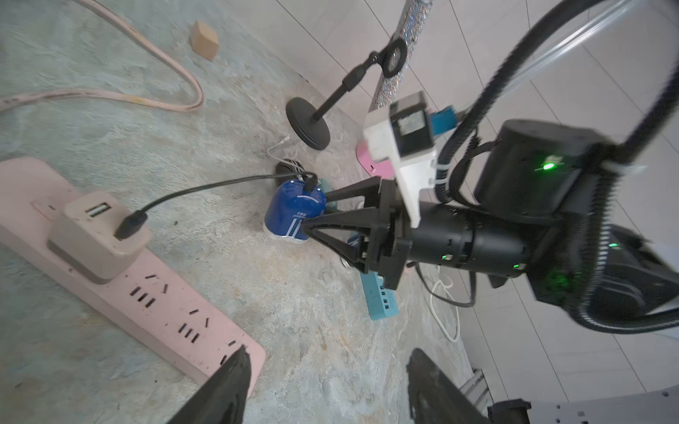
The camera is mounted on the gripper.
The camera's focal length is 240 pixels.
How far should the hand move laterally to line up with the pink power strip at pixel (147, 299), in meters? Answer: Left: 0.145 m.
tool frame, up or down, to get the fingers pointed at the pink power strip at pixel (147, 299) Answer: Down.
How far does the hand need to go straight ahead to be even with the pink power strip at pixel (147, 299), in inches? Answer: 3.2 in.
